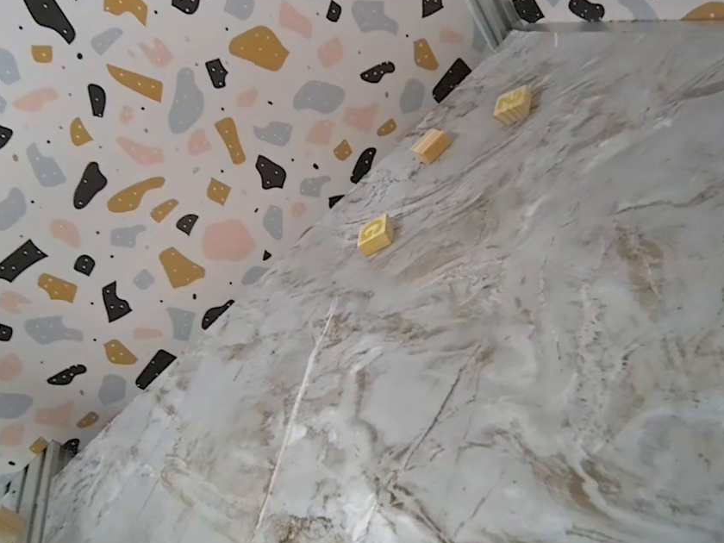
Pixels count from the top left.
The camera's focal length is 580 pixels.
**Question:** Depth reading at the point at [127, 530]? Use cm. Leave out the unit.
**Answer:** 47.6

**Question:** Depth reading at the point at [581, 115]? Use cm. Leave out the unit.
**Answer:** 48.4

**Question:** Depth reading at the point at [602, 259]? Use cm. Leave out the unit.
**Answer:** 36.1

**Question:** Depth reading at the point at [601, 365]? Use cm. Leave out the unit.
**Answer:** 31.1

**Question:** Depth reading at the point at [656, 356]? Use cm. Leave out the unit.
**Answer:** 29.4

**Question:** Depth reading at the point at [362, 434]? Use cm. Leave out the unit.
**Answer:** 38.2

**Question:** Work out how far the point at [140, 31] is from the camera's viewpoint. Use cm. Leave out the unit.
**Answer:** 61.5

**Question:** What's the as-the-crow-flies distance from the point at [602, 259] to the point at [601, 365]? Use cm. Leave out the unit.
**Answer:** 7.7

